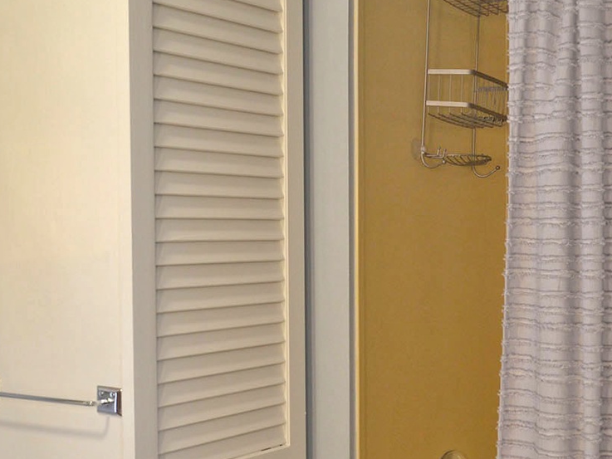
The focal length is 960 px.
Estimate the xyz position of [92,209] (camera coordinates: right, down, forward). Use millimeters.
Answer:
(-366, -33, 1671)

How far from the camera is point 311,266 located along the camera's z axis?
2.01m

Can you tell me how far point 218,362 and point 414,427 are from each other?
56cm

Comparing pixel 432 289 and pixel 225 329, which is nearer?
pixel 225 329

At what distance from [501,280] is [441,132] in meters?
0.49

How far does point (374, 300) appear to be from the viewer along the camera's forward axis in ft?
6.54

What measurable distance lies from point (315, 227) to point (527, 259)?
1.65ft

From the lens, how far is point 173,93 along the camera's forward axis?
172 cm

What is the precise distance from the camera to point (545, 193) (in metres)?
1.63

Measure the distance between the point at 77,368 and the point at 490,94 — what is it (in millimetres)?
1231

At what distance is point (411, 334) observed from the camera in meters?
2.12

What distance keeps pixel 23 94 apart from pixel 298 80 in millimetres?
538

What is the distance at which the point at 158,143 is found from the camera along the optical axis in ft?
5.53

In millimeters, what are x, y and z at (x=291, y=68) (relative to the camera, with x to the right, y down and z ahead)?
(-29, -322, 1946)

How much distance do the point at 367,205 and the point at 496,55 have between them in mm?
715

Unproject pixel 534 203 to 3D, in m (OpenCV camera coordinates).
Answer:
(0.40, -0.04, 1.65)

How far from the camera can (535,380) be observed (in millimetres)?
1641

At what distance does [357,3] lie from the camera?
1.95 m

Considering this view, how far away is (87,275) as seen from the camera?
168cm

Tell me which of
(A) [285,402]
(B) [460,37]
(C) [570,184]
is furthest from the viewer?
(B) [460,37]

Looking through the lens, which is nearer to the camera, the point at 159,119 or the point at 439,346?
the point at 159,119

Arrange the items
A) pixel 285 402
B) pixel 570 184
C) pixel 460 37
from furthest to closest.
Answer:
pixel 460 37, pixel 285 402, pixel 570 184

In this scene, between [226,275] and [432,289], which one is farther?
[432,289]
